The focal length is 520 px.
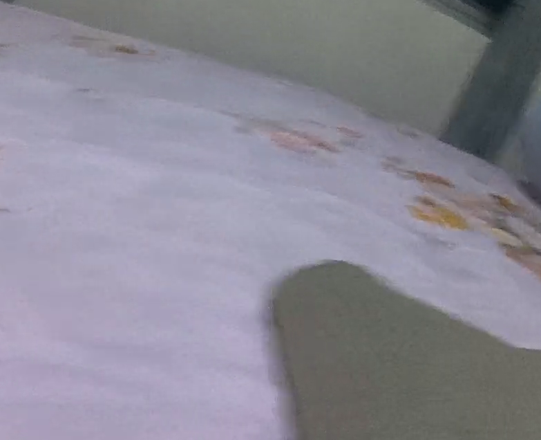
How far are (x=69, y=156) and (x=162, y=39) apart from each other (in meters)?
1.242

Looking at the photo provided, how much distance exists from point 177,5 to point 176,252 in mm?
1371

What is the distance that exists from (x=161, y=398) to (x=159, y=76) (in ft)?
2.135

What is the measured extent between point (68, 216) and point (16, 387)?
15.3 centimetres

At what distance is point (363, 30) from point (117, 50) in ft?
3.183

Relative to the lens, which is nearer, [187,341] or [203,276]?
[187,341]

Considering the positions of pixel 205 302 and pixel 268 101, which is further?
pixel 268 101

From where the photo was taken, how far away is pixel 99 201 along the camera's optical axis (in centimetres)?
34.5

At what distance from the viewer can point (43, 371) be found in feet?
0.640

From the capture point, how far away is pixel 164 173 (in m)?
0.423

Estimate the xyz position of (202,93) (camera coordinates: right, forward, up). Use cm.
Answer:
(-9.4, 74.0, 18.7)

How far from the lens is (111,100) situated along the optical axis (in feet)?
1.866

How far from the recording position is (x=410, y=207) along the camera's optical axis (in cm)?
59.1

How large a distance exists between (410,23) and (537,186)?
2.427 ft

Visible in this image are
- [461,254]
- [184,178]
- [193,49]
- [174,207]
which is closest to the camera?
[174,207]

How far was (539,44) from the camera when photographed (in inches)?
61.37

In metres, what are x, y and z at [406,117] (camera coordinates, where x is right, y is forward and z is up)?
(0.468, 1.740, 0.366)

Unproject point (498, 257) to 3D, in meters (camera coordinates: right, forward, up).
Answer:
(0.269, 0.571, -0.033)

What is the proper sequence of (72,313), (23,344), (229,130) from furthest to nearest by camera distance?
(229,130) → (72,313) → (23,344)

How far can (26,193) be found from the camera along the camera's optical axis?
0.324 m

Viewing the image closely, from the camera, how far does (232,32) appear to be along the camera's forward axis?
5.058ft

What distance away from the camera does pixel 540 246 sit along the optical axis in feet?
2.392
